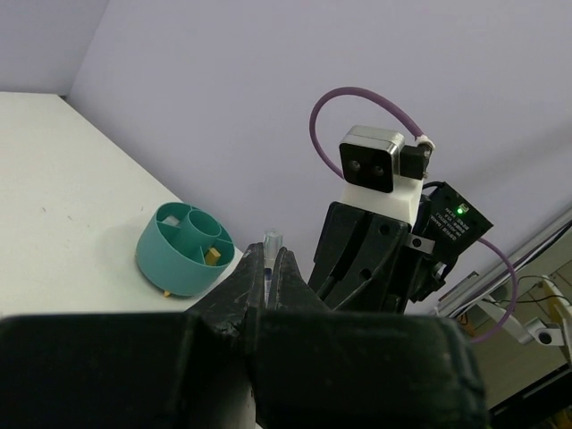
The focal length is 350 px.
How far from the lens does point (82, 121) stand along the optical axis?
789 mm

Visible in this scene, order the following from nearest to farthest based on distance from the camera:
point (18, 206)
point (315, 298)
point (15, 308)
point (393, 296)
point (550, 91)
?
point (315, 298) < point (393, 296) < point (15, 308) < point (18, 206) < point (550, 91)

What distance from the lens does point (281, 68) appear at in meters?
0.71

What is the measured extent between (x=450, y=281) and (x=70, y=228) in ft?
2.42

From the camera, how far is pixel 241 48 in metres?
0.72

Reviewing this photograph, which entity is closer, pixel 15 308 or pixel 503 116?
pixel 15 308

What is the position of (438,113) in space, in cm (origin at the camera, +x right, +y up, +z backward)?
(29.1, 19.9, -66.8)

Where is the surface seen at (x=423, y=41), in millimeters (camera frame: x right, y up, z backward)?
(252, 324, -640)

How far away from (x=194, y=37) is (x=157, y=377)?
2.715 ft

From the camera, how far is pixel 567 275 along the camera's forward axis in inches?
104.37

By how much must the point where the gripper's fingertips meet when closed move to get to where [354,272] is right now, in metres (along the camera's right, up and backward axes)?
(0.050, -0.019, -0.079)

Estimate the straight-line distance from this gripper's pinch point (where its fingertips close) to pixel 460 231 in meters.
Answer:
0.20

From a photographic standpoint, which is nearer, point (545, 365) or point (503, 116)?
point (503, 116)

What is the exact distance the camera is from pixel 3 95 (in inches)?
26.76

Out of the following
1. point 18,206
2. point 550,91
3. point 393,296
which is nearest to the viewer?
point 393,296

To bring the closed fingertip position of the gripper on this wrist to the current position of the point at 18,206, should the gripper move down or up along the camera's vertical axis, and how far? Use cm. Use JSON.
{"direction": "up", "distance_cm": 3.4}

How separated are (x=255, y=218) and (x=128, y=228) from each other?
289 millimetres

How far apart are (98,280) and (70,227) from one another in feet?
0.35

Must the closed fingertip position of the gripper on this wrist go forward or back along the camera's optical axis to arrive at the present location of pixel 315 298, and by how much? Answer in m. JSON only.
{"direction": "back", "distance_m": 0.058}

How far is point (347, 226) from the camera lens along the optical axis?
0.25 m

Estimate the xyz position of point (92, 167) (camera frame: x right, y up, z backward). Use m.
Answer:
(-0.383, 0.099, -0.689)

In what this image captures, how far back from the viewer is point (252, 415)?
3.43 inches

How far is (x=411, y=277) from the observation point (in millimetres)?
249

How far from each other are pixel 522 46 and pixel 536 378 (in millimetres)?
3318

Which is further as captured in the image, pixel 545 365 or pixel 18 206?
pixel 545 365

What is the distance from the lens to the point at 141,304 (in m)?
0.52

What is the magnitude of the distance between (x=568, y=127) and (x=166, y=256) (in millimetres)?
722
